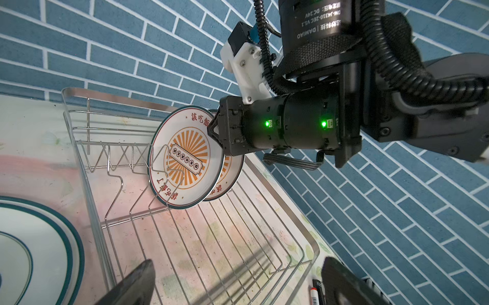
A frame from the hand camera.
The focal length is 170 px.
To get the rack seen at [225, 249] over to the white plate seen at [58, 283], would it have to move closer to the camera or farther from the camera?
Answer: closer
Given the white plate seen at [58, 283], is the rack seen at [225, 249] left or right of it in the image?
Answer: right
